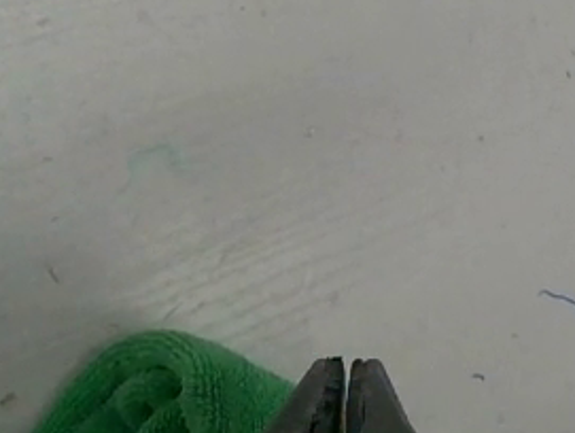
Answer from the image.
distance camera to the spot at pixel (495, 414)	264 mm
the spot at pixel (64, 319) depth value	201 mm
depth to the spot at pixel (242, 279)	221 mm
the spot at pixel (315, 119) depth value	230 mm
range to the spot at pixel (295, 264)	229 mm
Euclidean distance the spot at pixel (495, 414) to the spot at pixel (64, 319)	141 mm
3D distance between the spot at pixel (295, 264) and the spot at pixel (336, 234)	15 mm
